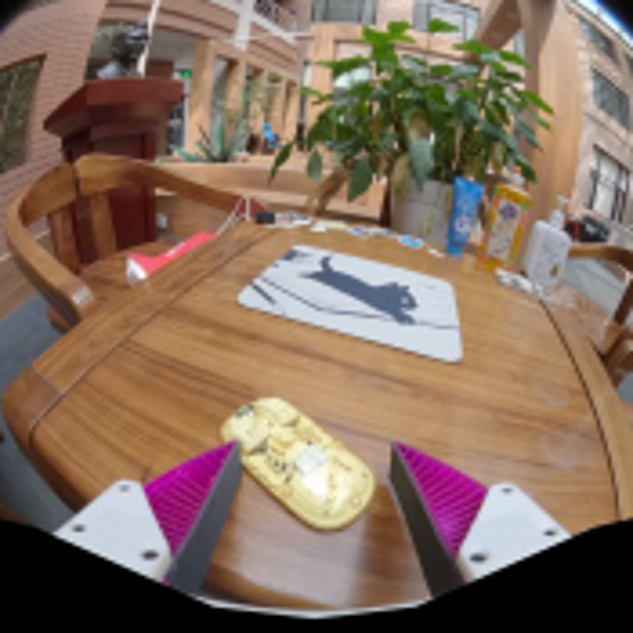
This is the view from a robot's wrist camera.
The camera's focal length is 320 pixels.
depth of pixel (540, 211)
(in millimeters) 1306 millimeters
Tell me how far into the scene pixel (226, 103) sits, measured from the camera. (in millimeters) 4795 millimeters
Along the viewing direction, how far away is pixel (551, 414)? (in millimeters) 243 millimeters
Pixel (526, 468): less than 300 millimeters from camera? yes
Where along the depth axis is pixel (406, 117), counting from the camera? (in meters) 0.837 meters
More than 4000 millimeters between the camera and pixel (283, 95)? yes
